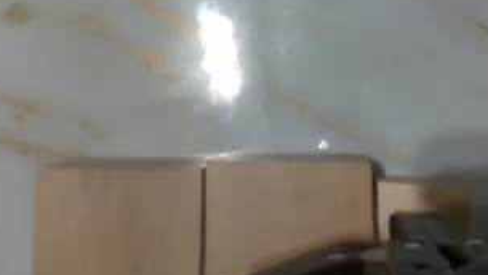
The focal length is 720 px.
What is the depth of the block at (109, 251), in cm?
20.8
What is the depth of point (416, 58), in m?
0.258
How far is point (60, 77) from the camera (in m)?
0.263
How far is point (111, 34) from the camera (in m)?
0.263
